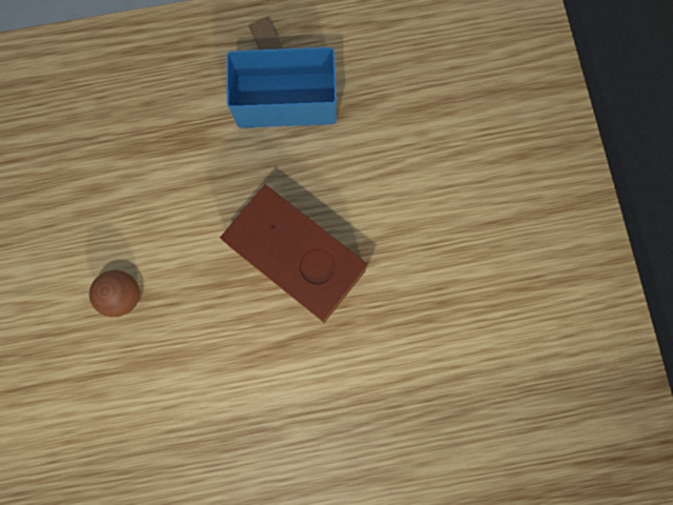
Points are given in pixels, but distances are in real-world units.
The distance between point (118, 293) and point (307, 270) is 221 millimetres.
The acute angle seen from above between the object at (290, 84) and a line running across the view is 2°.
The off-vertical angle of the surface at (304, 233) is 90°.
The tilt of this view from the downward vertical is 10°.
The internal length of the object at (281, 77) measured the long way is 129 millimetres.
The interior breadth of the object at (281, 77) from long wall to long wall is 70 millimetres.
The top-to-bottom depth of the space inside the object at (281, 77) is 60 millimetres.
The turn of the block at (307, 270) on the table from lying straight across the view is 39°.
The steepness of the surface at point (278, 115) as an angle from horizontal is 90°.
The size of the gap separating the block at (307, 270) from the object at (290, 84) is 98 millimetres.
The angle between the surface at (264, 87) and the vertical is 90°.
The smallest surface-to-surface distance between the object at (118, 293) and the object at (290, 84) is 233 millimetres.
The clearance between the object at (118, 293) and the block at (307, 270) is 117 millimetres.
